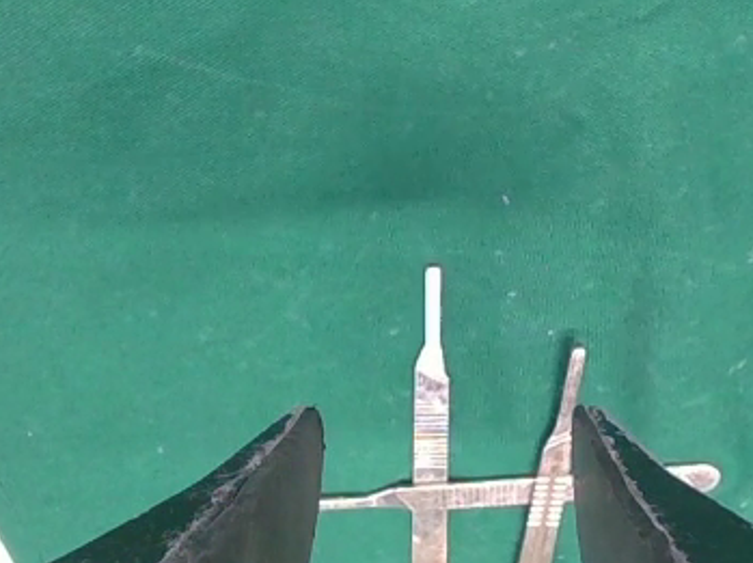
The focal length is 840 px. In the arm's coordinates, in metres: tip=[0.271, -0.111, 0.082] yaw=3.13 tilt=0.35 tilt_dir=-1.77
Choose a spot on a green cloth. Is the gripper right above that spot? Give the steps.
Green cloth: pixel (182, 50)
Spot straight below the gripper: (439, 248)
Gap right in the picture ≈ -0.054 m
Gap up in the picture ≈ 0.049 m
Picture right, in the arm's axes = (cos(yaw), sin(yaw)) = (cos(3.13), sin(3.13)) = (-1.000, 0.012)
Picture up, in the arm's axes = (-sin(yaw), cos(yaw)) = (-0.012, -1.000)
Move = gap right × picture right + gap up × picture up = -0.054 × (-1.000, 0.012) + 0.049 × (-0.012, -1.000) = (0.053, -0.050) m
Target = tip + move = (0.271, -0.111) + (0.053, -0.050) = (0.324, -0.161) m
Length of the move = √(0.053² + (-0.050)²) = 0.073 m
Lined up (within 0.02 m)? 0.073 ≥ 0.02, so no
